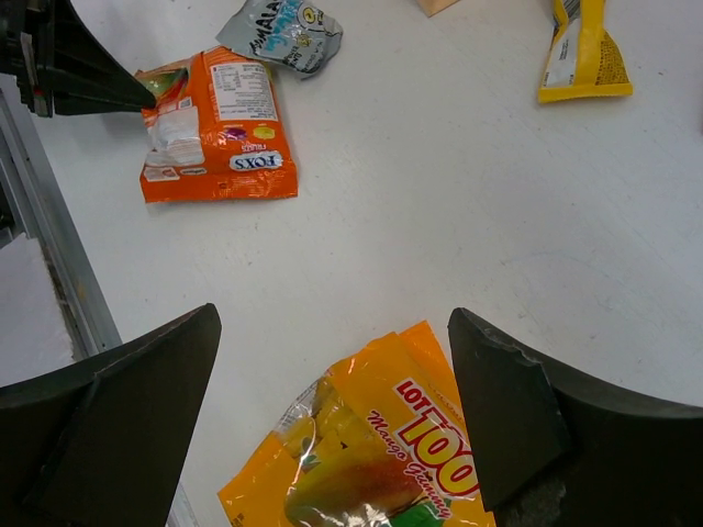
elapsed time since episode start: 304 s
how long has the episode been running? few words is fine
304 seconds
How far is it from the point at (38,407) over to the point at (677,37), in m? Format: JSON
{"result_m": 0.447}
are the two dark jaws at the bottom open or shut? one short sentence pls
The jaws are open.
Is the point at (612,178) out past 0.19m from the camera? Format: JSON
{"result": true}
depth from camera for the pouch near (216,123)
In m, please. Format: JSON
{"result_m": 0.361}
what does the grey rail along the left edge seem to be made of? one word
Metal
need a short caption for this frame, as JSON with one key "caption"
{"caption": "Snack and candy packets scattered on a white surface, with dark gripper jaws in the foreground"}
What's the straight distance from the pouch near (216,123) over to the point at (589,153), in m? Format: JSON
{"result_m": 0.298}
